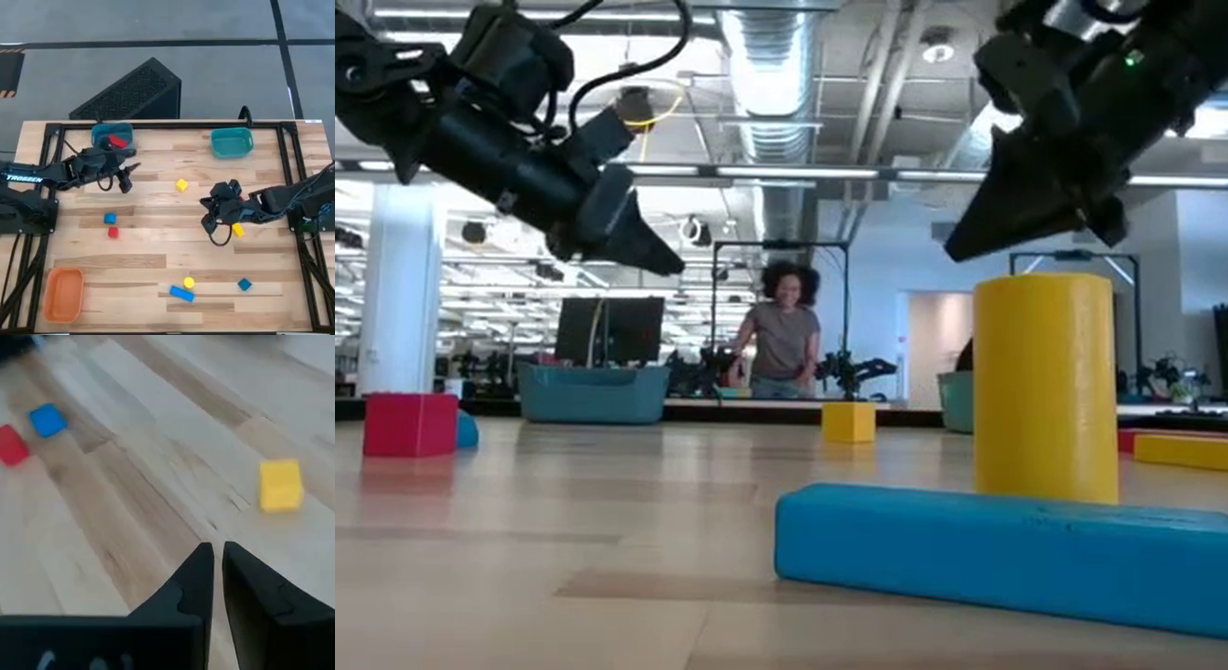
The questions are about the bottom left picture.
- the red cube seen at 6,444 ahead of fingertips along the gripper's axis (cm): 22
- the blue cube seen at 48,419 ahead of fingertips along the gripper's axis (cm): 26
- the yellow cube seen at 280,485 ahead of fingertips along the gripper's axis (cm): 13
- pre-approach TCP alignment for the red cube seen at 6,444 (cm): 20 to the left, then 0 up
